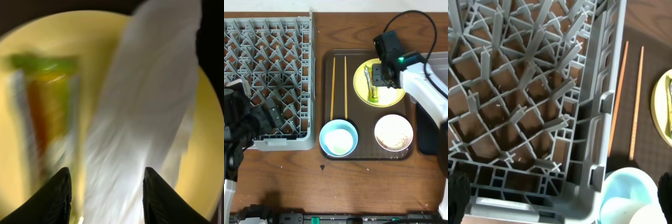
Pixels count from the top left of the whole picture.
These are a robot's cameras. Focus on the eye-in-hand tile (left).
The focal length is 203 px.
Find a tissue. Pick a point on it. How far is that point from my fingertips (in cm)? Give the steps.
Where the fingertips would meet: pixel (104, 185), depth ≈ 9.5 cm
Tissue: pixel (137, 112), depth ≈ 13.7 cm
Forward = object depth - fingertip depth = 13.7 - 9.5 = 4.2 cm
Right of the fingertips ≈ 2.3 cm
Down from the fingertips ≈ -3.4 cm
Distance = sqrt(forward^2 + right^2 + down^2) = sqrt(4.2^2 + 2.3^2 + (-3.4)^2) = 5.9 cm
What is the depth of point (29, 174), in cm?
15.5
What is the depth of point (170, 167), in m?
0.144
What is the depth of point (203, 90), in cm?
13.7
